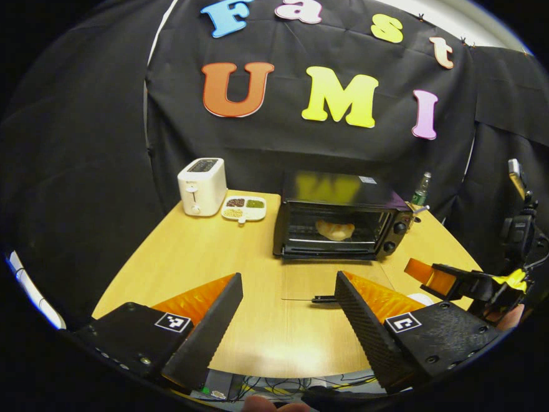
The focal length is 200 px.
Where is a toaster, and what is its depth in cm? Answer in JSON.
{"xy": [201, 186], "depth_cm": 55.0}
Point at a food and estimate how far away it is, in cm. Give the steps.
Position in the image: (334, 229)
Endpoints: (316, 228), (352, 233)
Size in the image = sqrt((352 - 316)**2 + (233 - 228)**2) = 36 px
Real size ~ 9.1 cm
Distance from the camera = focal length * real size / size in the image = 200 * 9.1 / 36 = 50.6 cm
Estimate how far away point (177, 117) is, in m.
0.677
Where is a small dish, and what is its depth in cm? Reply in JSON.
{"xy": [243, 208], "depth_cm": 66.1}
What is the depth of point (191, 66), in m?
0.590
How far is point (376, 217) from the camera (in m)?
0.496
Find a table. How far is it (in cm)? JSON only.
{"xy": [189, 256], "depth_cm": 43.9}
